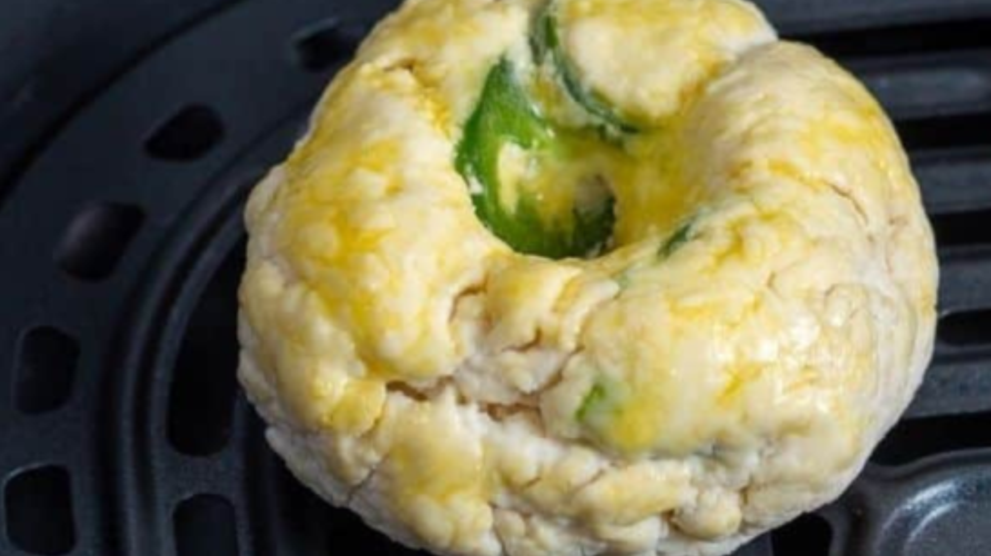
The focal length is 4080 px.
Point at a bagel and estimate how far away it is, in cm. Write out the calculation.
Pixel: (582, 275)
Edges: (244, 307), (931, 242)
Span in pixels = √((931 − 244)² + (307 − 242)²) = 690 px
Physical span ≈ 9.3 cm
Depth = focal length × physical span / span in pixels = 4080 × 9.3 / 690 = 55.0 cm
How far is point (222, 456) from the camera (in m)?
0.582
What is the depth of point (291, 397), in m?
0.551
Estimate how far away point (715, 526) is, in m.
0.546
